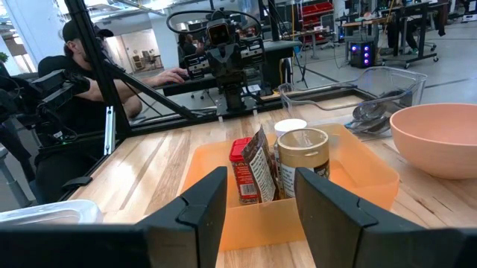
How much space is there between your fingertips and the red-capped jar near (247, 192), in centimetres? 25.9 centimetres.
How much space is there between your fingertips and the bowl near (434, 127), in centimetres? 41.8 centimetres.
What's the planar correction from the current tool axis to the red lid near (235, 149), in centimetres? Left by 1.5 centimetres and down by 9.0 centimetres.
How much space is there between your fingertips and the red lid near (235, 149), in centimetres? 25.0 centimetres.
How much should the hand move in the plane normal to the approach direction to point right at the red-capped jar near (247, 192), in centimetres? Right by 0.3 centimetres and down by 15.0 centimetres.
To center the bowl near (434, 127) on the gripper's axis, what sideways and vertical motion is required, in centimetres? Right by 30.7 centimetres and down by 7.0 centimetres.
